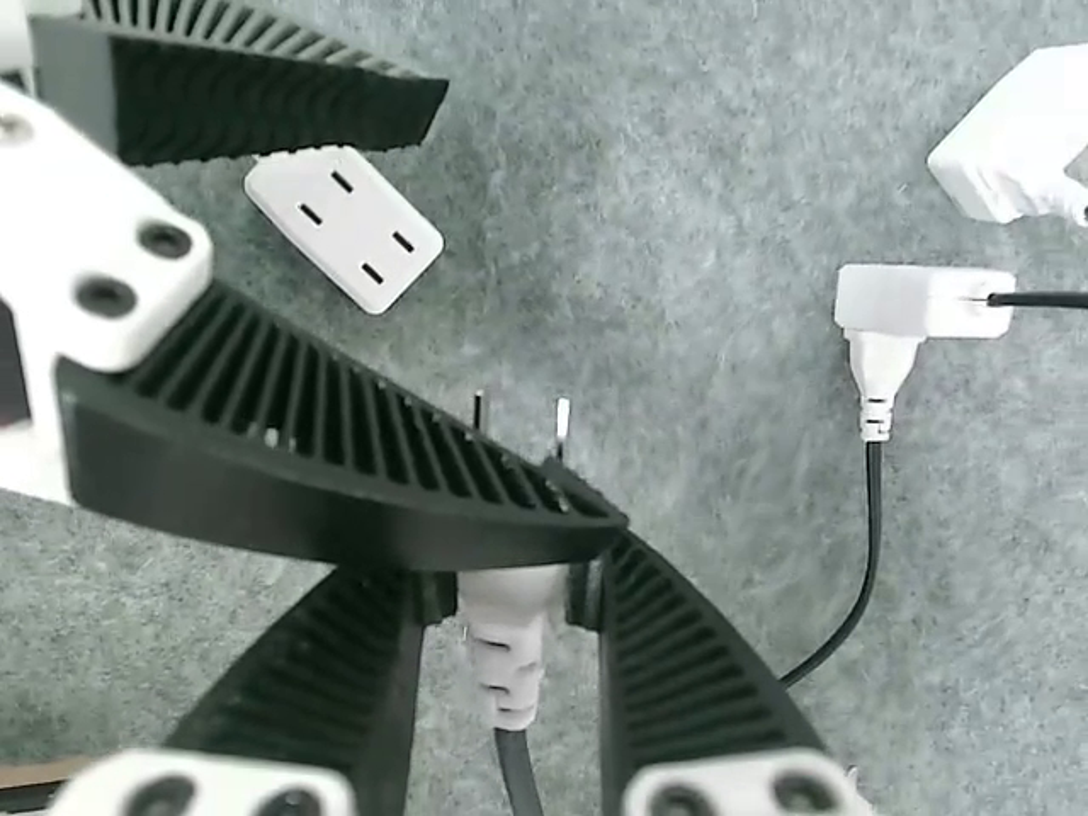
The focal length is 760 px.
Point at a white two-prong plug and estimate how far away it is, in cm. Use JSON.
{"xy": [512, 638], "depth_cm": 12.6}
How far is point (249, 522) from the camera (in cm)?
7.6
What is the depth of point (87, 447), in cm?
7.1
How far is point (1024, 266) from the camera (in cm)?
27.6
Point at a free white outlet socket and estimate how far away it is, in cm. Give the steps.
Location: (342, 223)
Endpoints: (303, 253), (381, 175)
Span in pixels = √((381 − 303)² + (253 − 175)²) = 110 px
Real span ≈ 3.0 cm
Distance from the camera = focal length × real span / span in pixels = 760 × 3.0 / 110 = 20.7 cm
